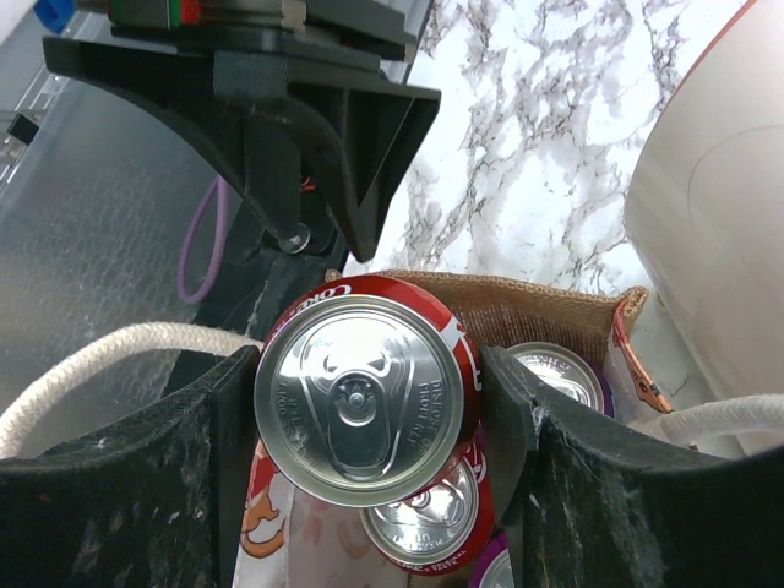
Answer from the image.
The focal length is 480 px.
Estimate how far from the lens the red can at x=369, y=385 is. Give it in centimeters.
about 12.1 centimeters
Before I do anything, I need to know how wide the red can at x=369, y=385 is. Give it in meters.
about 0.058 meters
